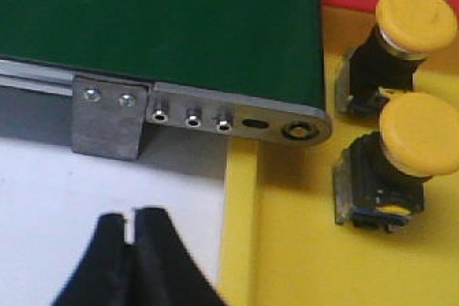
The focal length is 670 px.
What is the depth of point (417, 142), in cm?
27.4
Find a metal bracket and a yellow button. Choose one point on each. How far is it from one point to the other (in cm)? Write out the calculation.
Metal bracket: at (109, 108), depth ≈ 30.0 cm
Yellow button: at (415, 19), depth ≈ 31.2 cm
Difference in the image plane ≈ 14.7 cm
Depth difference = 31.2 - 30.0 = 1.2 cm
Distance = √(difference in the image plane² + depth difference²) = √(14.7² + 1.2²) = 14.7 cm
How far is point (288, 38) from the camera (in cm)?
30.7
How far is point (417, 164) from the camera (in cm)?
27.2
